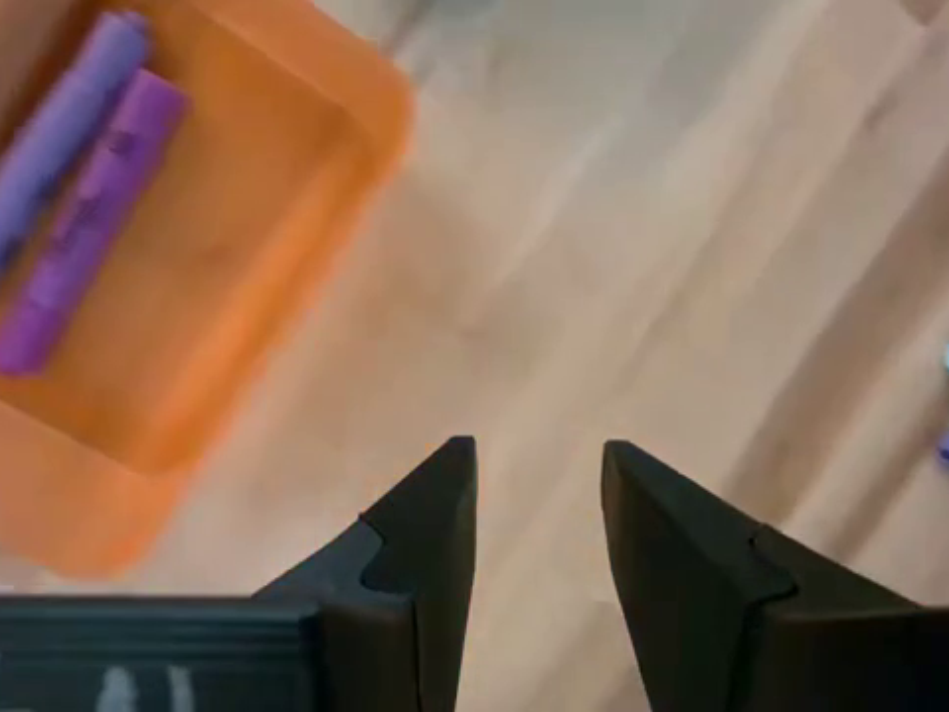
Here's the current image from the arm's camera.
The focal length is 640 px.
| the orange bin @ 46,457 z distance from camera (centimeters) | 25 |
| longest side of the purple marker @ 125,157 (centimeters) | 12 |
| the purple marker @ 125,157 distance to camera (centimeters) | 23 |
